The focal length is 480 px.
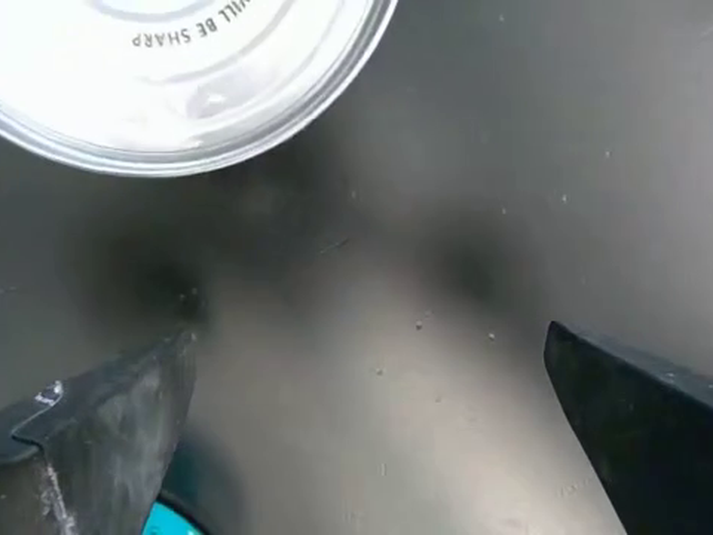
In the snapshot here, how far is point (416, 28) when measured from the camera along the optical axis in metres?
0.112

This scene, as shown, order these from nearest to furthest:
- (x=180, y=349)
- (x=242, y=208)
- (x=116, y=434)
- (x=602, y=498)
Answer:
(x=116, y=434) < (x=180, y=349) < (x=242, y=208) < (x=602, y=498)

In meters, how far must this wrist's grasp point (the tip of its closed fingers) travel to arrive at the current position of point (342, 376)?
0.023

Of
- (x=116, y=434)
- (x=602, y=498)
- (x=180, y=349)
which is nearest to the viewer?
(x=116, y=434)

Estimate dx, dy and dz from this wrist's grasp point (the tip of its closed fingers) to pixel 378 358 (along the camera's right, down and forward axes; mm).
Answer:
(-1, 5, 18)

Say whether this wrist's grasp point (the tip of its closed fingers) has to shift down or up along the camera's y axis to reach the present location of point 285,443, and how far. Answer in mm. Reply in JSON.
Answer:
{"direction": "down", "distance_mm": 29}

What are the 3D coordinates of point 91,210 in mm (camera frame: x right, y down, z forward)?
(-62, -13, 111)

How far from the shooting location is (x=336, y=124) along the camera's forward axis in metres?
0.114

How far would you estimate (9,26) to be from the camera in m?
0.099

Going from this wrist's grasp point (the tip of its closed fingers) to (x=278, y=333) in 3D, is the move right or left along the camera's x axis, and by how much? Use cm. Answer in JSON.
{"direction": "left", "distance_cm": 2.7}

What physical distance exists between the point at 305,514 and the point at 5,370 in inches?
3.43

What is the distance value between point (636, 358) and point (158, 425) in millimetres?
86

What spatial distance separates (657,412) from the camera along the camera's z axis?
77 millimetres

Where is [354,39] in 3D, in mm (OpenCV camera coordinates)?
(-1, -51, 109)

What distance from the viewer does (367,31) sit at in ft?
0.359

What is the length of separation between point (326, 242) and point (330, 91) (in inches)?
1.40

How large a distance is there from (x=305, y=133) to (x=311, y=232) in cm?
2.4

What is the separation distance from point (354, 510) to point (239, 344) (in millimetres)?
59

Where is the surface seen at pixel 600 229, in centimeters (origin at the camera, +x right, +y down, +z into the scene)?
(6.4, -1.0, 12.8)

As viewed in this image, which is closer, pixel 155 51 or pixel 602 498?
pixel 155 51

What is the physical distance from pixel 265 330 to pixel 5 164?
0.071 metres

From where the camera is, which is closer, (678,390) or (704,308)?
(678,390)

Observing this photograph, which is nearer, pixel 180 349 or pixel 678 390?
pixel 678 390

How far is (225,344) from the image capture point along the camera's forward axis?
0.122 meters

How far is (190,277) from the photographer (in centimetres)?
11.7

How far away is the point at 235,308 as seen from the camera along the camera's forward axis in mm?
120

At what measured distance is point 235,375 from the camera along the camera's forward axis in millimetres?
124
